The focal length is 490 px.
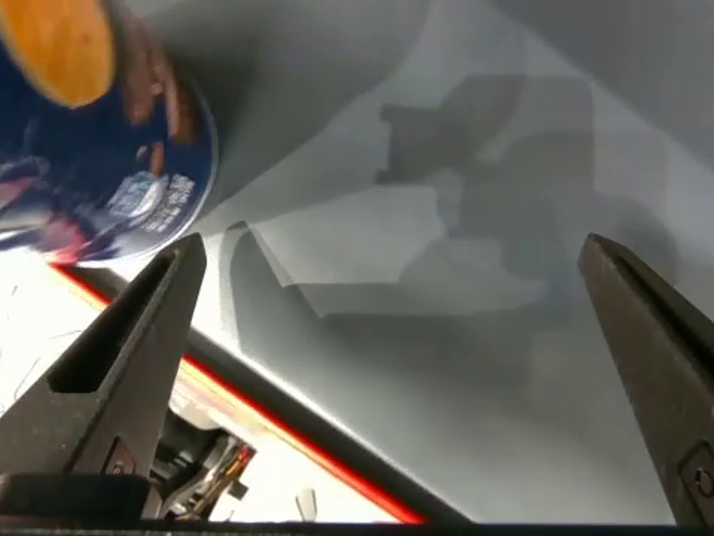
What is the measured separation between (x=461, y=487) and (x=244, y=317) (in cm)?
8.5

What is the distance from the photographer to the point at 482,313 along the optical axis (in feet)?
0.505

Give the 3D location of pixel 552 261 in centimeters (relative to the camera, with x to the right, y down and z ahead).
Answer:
(6.3, -0.2, 15.6)

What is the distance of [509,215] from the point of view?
15.5 centimetres

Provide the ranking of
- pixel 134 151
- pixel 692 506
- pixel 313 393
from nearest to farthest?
1. pixel 692 506
2. pixel 134 151
3. pixel 313 393

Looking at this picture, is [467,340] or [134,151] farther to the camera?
[467,340]

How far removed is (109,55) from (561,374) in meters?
0.149

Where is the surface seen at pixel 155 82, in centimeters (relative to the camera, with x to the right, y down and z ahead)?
(-4.7, -4.3, 11.3)

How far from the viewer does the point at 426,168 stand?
15.3cm

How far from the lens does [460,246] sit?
154mm

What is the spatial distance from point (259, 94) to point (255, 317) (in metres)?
0.068

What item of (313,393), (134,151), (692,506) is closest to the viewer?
(692,506)

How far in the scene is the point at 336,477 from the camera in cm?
15.2

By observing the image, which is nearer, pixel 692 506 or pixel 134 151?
pixel 692 506

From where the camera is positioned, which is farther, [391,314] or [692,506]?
[391,314]

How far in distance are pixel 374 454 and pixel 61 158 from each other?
0.116 meters

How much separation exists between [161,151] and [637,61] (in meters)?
0.150

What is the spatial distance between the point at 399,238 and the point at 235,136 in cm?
5.9

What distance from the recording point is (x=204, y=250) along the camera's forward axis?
138 millimetres

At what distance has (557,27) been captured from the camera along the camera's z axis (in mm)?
158

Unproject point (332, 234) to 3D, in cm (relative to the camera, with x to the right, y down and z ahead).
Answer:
(-0.7, -1.0, 15.1)

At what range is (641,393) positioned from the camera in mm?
100

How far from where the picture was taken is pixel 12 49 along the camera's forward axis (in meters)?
0.071
